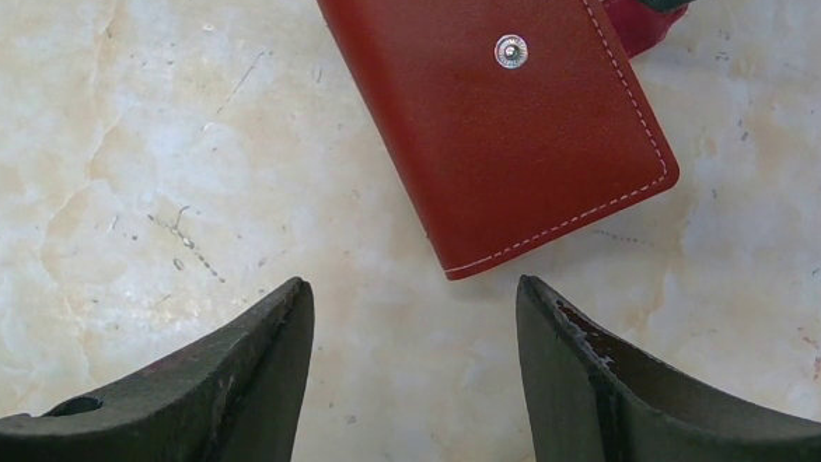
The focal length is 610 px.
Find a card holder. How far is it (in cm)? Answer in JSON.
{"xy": [472, 30], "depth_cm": 16.3}
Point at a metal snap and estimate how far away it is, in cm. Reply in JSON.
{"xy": [510, 46], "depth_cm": 16.2}
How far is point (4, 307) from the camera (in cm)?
19.6
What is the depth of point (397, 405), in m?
0.207
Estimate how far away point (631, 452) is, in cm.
7.1
